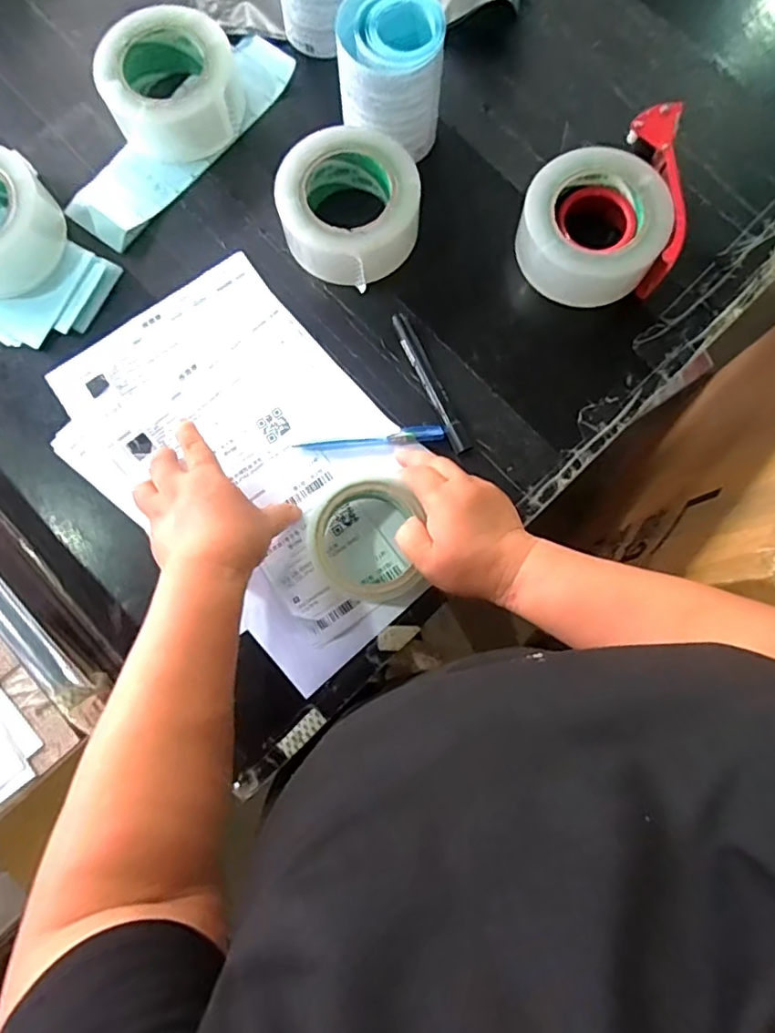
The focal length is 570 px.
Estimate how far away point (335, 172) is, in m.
0.484
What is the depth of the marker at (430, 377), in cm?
50.5
